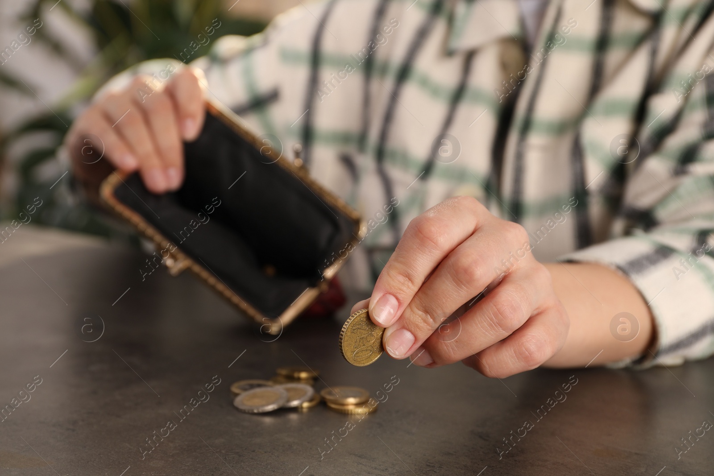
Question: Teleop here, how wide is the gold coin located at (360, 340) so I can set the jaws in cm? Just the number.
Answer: 2

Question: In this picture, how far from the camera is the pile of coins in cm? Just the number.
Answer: 40

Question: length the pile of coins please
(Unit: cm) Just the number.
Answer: 6

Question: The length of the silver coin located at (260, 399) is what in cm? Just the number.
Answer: 2

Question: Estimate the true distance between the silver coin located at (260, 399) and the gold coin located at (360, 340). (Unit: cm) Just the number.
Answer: 5

